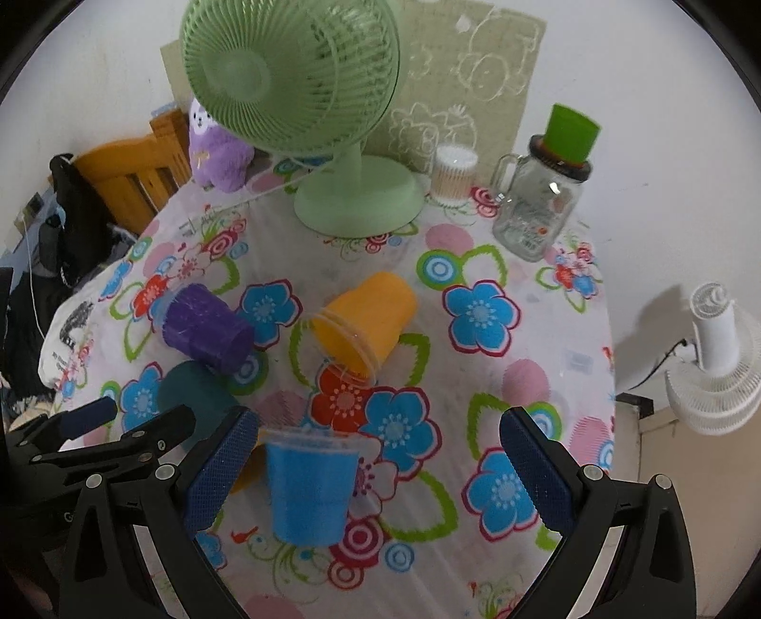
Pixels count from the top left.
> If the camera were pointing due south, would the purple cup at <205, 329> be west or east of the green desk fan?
east
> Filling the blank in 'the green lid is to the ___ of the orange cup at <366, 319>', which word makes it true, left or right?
right
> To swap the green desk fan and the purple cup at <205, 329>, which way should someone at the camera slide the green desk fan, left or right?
left
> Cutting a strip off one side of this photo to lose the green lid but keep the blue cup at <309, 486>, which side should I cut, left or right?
right
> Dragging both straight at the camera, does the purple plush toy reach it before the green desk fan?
no
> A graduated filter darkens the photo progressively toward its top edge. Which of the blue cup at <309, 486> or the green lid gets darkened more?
the green lid
